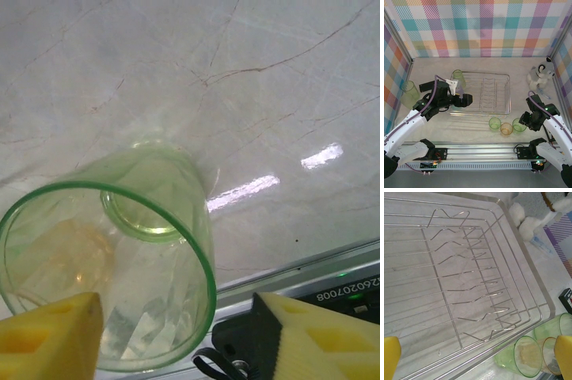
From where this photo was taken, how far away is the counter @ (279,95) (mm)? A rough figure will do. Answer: 162 mm
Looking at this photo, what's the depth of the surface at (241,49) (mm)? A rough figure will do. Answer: 156 mm
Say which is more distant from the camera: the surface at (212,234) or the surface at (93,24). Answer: The surface at (212,234)
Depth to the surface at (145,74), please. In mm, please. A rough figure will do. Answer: 166 mm
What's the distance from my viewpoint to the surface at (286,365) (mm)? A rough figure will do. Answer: 68 mm
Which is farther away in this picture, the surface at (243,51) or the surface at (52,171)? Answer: The surface at (52,171)
